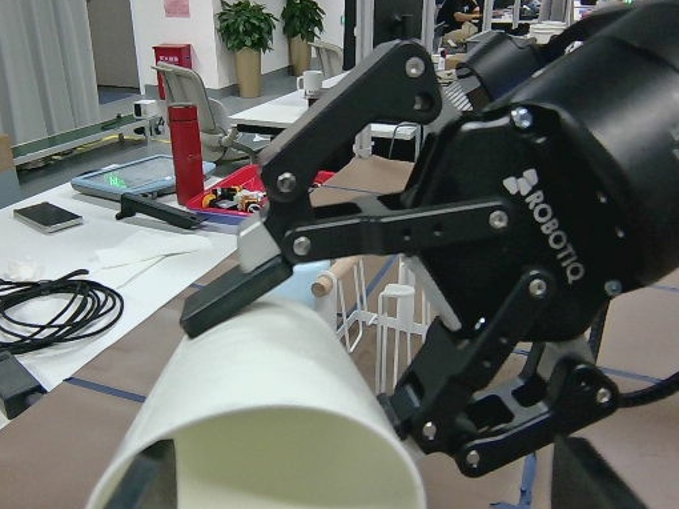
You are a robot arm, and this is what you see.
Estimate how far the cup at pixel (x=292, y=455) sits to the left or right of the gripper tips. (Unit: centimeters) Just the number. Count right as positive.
-2.1

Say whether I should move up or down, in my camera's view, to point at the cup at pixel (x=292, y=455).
down

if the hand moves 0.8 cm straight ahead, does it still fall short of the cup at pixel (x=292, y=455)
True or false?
True

